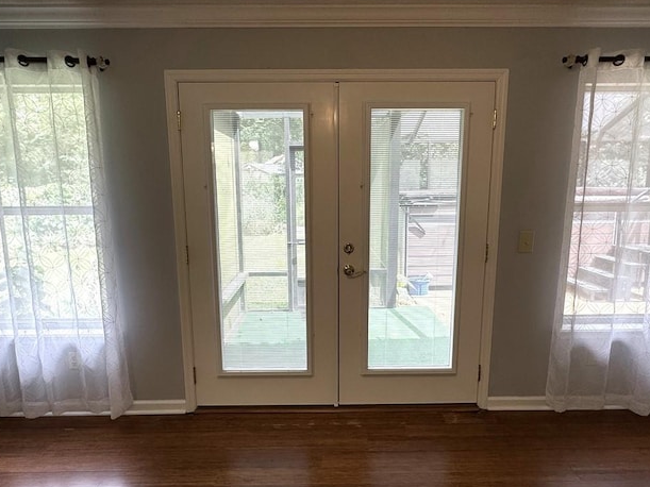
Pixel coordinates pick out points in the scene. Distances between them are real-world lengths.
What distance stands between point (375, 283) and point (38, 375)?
199cm

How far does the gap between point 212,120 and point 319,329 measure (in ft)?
4.27

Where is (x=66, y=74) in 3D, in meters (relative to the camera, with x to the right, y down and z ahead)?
(-1.28, -0.83, 1.81)

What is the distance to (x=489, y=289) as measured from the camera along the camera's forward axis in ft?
6.86

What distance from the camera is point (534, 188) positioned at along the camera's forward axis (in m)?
2.00

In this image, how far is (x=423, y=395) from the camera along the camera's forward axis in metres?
2.22

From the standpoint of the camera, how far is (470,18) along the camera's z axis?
1854mm

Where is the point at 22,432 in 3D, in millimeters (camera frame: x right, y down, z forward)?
(-1694, 1059, 2034)

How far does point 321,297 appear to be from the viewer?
210 centimetres

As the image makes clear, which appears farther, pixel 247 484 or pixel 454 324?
pixel 454 324

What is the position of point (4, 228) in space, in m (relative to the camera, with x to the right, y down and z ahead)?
(-1.66, -0.08, 1.89)

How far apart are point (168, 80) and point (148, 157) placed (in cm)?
42

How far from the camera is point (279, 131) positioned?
6.39 feet

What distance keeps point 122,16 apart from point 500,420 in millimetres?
2990

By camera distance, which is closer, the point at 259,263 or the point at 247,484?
the point at 247,484

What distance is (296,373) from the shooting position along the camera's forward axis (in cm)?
218

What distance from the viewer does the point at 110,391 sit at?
2.06 metres

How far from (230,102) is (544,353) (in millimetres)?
2289

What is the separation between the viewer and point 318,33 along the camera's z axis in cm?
189

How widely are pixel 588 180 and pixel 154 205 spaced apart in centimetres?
232
